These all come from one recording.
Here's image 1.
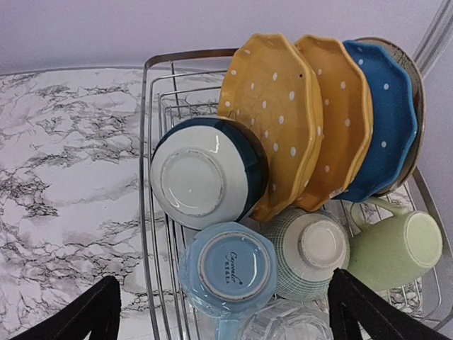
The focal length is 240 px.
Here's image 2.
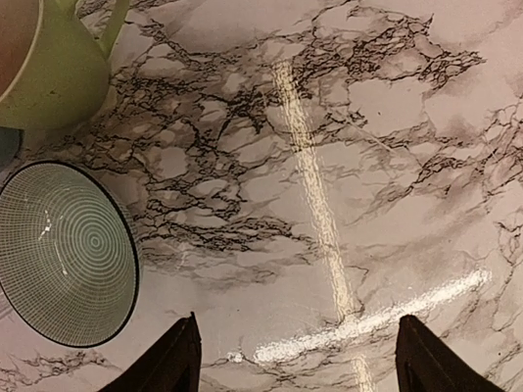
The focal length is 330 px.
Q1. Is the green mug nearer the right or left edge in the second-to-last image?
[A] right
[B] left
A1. [A] right

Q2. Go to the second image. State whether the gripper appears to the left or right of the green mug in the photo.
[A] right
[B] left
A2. [A] right

